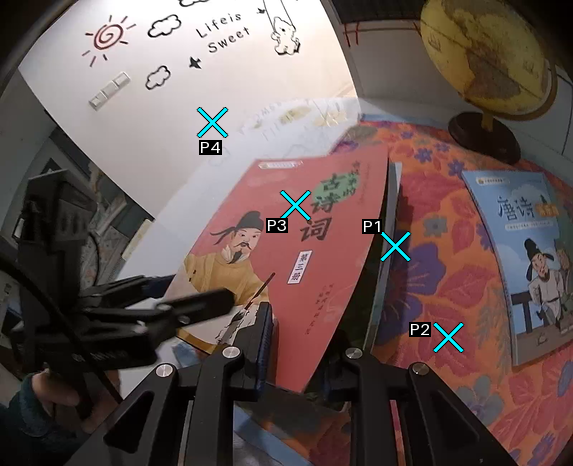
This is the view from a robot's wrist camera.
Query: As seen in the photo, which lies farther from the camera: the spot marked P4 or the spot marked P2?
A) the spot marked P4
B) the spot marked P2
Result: A
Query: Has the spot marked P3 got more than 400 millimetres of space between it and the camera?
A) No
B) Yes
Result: A
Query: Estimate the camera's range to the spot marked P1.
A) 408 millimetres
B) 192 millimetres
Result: B
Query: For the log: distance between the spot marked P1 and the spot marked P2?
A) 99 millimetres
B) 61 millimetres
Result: A
